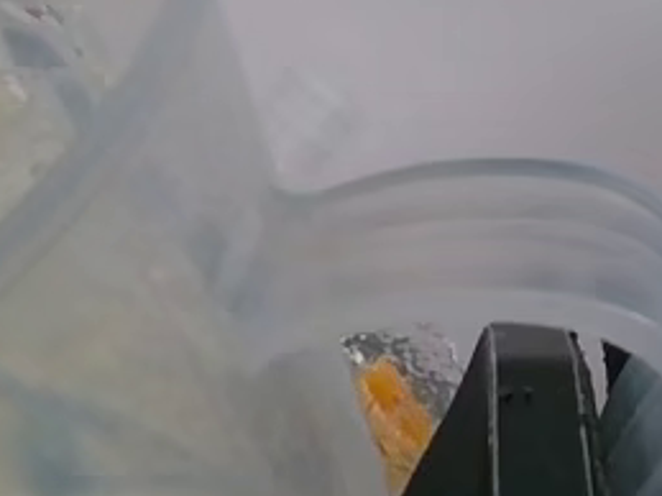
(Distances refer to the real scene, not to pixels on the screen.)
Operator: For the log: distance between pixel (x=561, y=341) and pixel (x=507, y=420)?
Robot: approx. 0.01 m
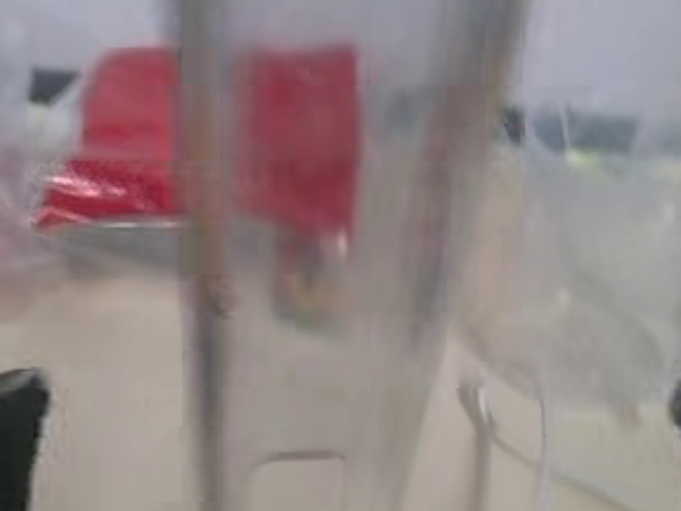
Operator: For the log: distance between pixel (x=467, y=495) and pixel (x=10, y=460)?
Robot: approx. 0.26 m
